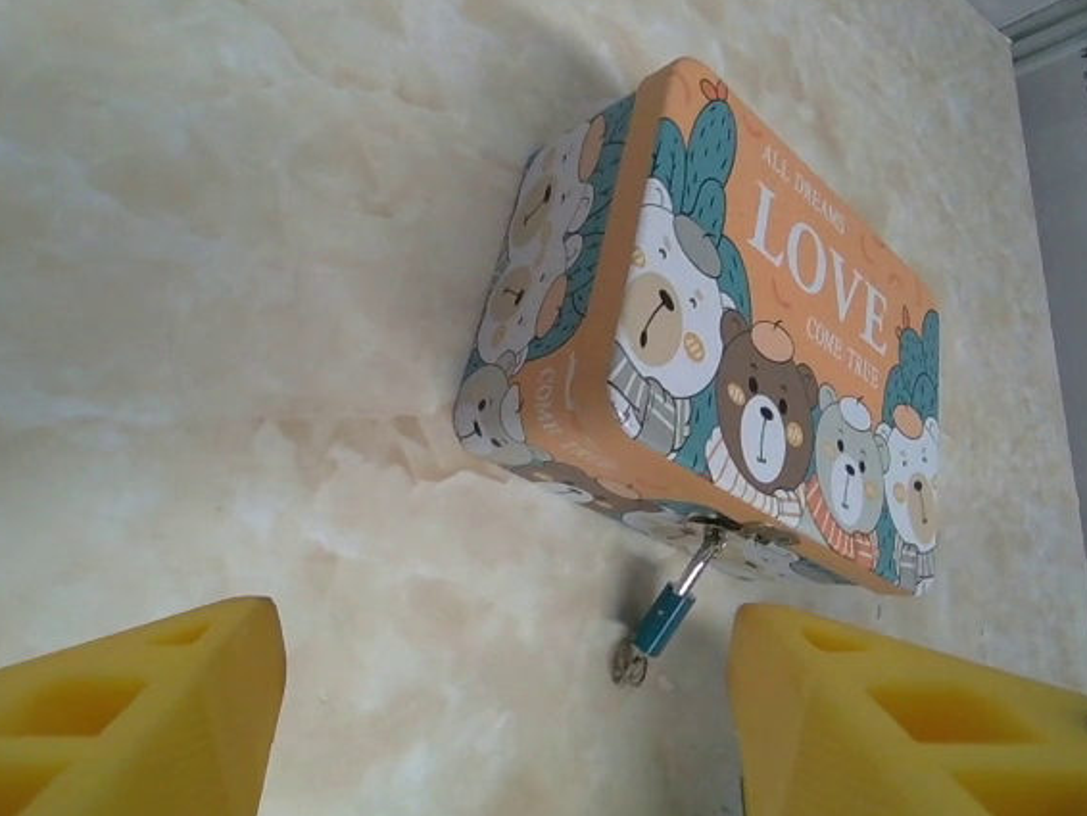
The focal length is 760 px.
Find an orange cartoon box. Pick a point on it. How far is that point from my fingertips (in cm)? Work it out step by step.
Where the fingertips would meet: at (506, 640), depth: about 9.4 cm
Orange cartoon box: at (707, 348), depth: about 21.4 cm
Forward = object depth - fingertip depth = 21.4 - 9.4 = 12.0 cm
Right of the fingertips: about 5.8 cm
Down from the fingertips: about -3.9 cm
Distance = sqrt(forward^2 + right^2 + down^2) = sqrt(12.0^2 + 5.8^2 + (-3.9)^2) = 13.9 cm
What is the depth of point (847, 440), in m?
0.252
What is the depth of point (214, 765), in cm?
7.4
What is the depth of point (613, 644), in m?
0.271
